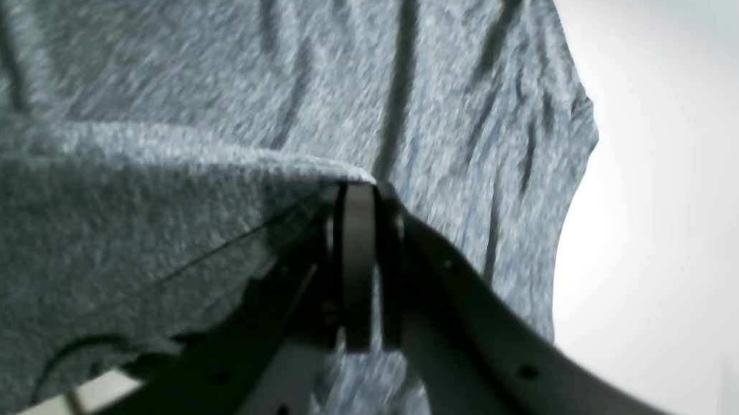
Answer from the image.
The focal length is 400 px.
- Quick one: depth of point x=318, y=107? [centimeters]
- 22.8cm
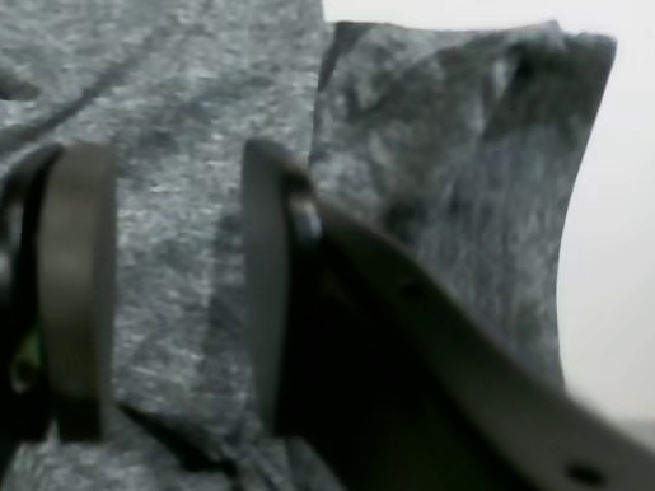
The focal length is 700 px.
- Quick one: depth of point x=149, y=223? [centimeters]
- 24.4cm
